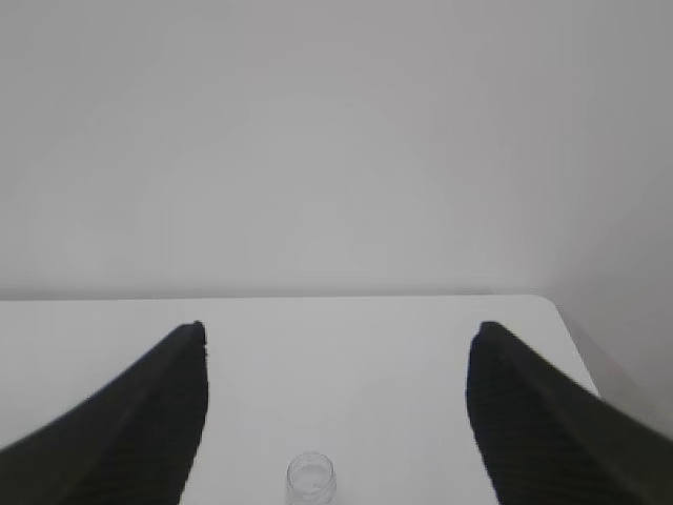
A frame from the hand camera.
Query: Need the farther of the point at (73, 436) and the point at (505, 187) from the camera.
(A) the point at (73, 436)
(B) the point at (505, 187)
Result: B
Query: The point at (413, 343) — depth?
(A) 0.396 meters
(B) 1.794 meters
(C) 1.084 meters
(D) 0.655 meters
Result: D
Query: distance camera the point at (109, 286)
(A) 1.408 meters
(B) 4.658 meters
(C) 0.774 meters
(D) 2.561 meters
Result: C
